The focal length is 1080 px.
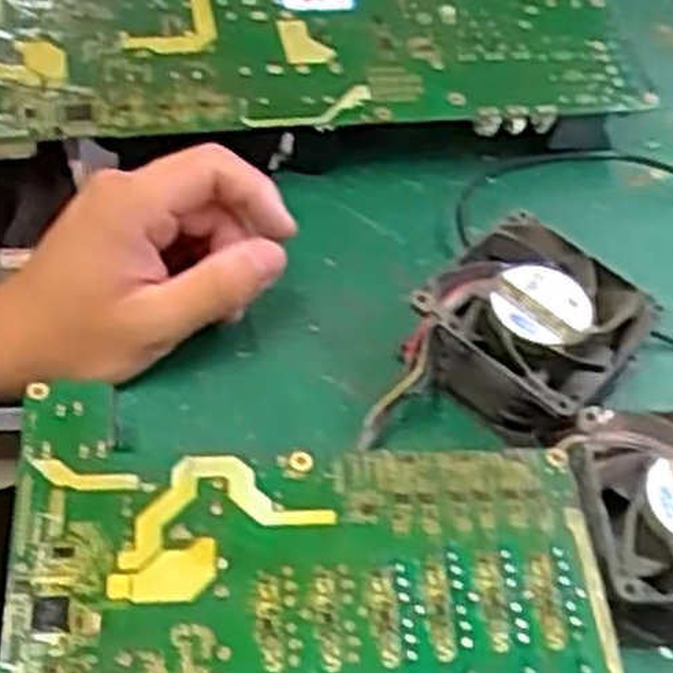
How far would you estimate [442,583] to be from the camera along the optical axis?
0.362 m

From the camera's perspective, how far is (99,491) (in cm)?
36.9

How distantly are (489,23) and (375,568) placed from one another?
0.320 m

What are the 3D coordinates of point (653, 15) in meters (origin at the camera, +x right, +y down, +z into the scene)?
(0.194, -0.196, 0.664)

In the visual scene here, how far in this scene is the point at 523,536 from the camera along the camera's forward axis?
1.239 feet

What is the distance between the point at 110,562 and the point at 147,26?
0.942 feet

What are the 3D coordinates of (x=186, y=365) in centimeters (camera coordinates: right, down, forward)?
(-6.2, 1.2, 44.4)

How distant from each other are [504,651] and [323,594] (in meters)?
0.062

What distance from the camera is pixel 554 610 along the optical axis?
36.0 cm

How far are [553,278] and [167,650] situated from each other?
221 millimetres

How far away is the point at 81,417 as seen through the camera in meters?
0.387

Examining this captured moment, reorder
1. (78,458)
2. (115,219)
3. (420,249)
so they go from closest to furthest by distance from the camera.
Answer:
1. (78,458)
2. (115,219)
3. (420,249)

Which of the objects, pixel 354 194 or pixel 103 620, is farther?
pixel 354 194

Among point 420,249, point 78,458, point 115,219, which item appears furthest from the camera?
point 420,249

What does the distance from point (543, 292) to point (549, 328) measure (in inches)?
0.73

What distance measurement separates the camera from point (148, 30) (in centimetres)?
52.7

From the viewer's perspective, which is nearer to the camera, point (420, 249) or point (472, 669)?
point (472, 669)

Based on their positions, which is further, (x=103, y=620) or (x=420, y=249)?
(x=420, y=249)

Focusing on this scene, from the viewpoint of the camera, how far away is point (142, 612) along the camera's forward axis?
34.3cm

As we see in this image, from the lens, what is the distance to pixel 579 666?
349 mm

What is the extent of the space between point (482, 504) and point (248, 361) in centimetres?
12.4

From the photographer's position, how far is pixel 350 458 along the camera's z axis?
1.281 feet

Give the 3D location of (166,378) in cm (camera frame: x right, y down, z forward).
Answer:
(-6.9, 1.7, 43.9)
